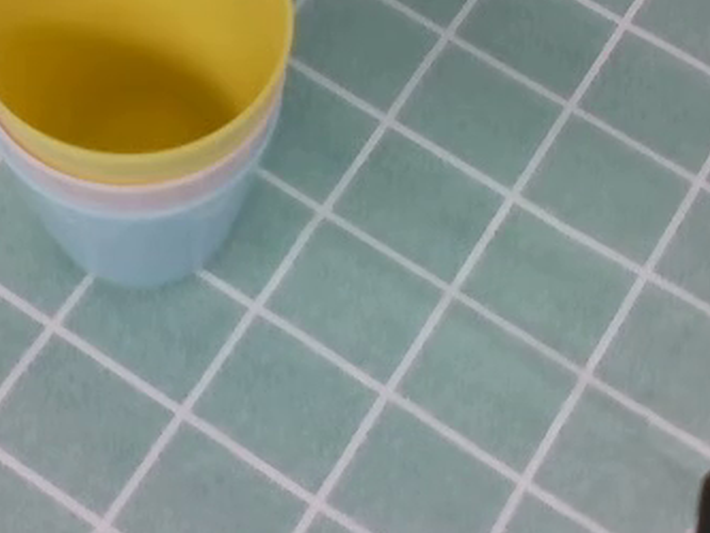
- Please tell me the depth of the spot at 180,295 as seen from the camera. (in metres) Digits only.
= 0.396
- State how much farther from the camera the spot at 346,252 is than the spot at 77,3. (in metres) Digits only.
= 0.067
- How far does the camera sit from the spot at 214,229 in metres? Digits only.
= 0.362
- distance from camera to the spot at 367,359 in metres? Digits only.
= 0.397
